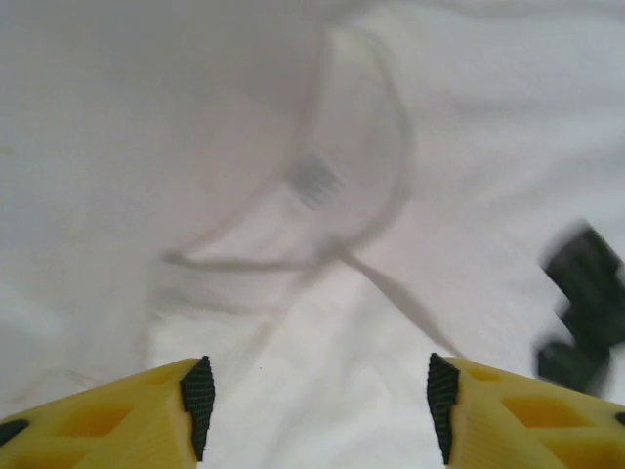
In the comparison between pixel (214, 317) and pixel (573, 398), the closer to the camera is pixel (573, 398).
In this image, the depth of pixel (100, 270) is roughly 0.207m.
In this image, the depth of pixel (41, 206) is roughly 0.206m.
